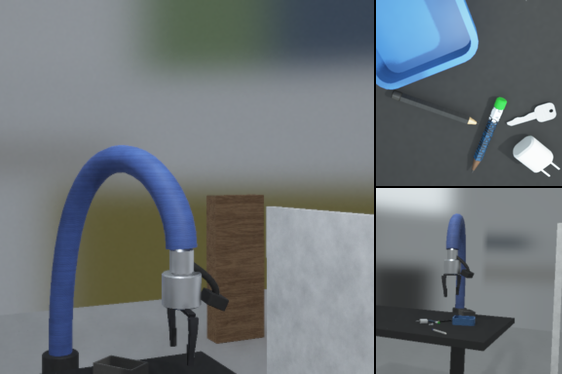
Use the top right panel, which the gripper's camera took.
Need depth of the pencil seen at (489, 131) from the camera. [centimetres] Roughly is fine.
Approximately 24 cm
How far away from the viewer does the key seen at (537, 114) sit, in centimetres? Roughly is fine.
Approximately 24 cm
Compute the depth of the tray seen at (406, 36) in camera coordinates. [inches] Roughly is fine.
Approximately 8 in
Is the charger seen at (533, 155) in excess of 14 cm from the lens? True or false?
True
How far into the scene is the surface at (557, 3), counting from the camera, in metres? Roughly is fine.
Approximately 0.20 m
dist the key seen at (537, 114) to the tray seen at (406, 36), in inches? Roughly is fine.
Approximately 6 in
